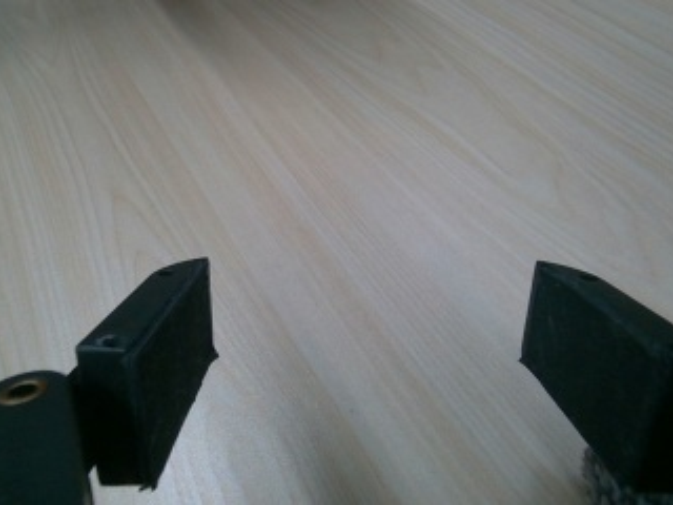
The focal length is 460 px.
In camera coordinates, point [108, 377] has a depth of 6.4 cm.
Relative to the camera, point [608, 413] sits at a depth of 7.7 cm.
When point [501, 426] and point [570, 171] are compared by camera distance, the farther is point [570, 171].
The distance from the camera to point [30, 160] is 23.9 cm.
Of point [49, 135] and point [659, 436], the more distant from the viewpoint is point [49, 135].
Measured point to point, point [30, 160] and point [659, 436] are 28.2 cm apart.
Point [49, 135] and point [108, 377] sit about 24.1 cm from each other.
